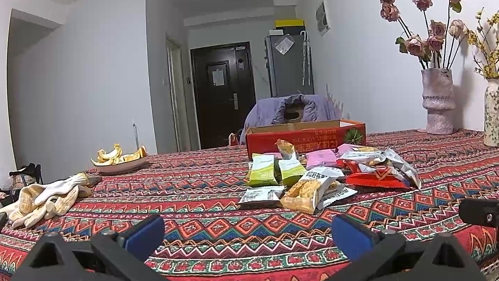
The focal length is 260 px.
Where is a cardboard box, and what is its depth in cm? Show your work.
Position in the image: (308, 137)
Endpoints: (246, 143), (365, 131)
Span in pixels = √((365 − 246)² + (143 − 131)²) = 120 px
Physical span ≈ 32.6 cm
Depth = focal length × physical span ÷ span in pixels = 260 × 32.6 ÷ 120 = 70.6 cm
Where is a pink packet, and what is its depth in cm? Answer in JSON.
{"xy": [326, 157], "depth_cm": 54.4}
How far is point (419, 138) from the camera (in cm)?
72.5
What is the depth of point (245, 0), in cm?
394.0
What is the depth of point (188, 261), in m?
0.244
